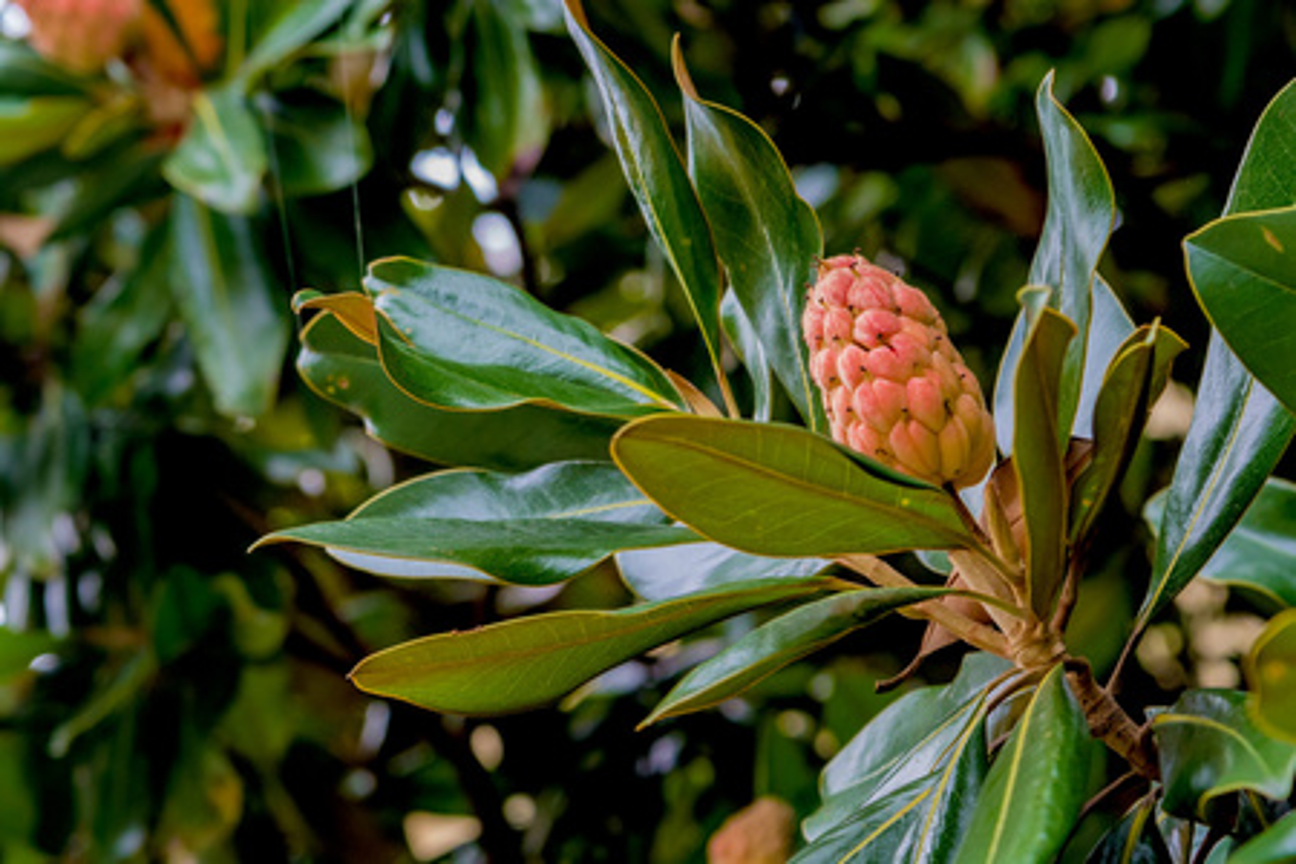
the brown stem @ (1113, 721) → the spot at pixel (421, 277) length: 30.4 cm
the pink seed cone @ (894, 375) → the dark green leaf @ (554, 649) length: 14.8 cm
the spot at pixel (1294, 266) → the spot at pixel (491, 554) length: 26.9 cm
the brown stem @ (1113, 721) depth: 65.1 cm
